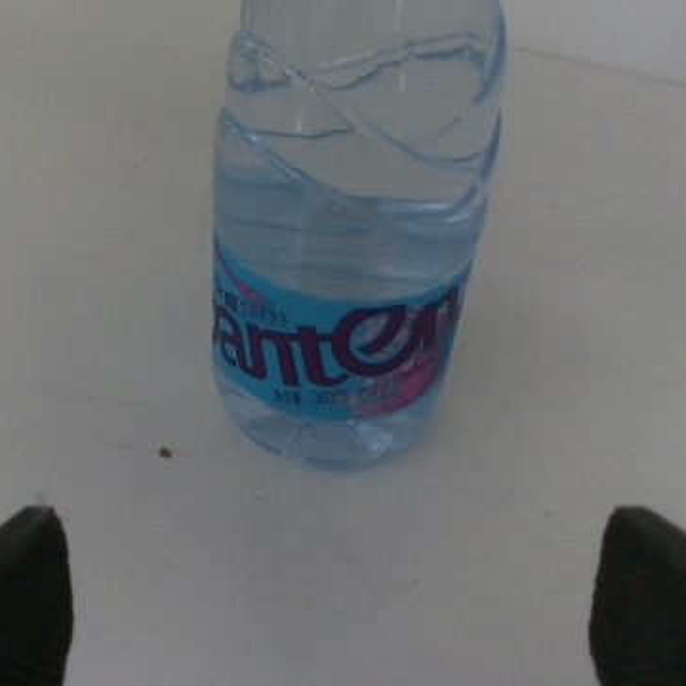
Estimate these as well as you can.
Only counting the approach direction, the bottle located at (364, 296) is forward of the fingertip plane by 8.3 centimeters.
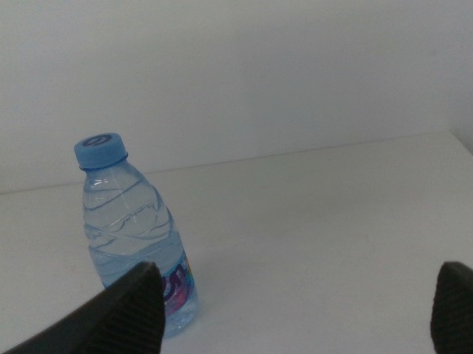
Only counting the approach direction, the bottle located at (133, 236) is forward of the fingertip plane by 18.0 centimeters.
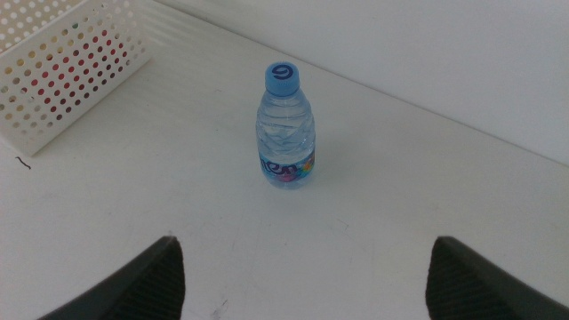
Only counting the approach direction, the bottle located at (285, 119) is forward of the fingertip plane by 27.8 centimeters.
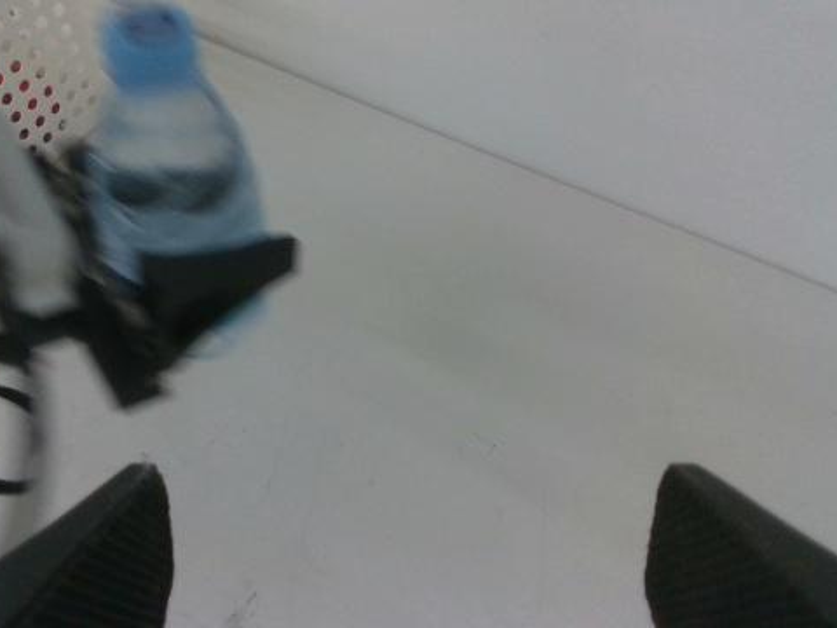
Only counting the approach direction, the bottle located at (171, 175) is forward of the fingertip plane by 18.6 centimeters.
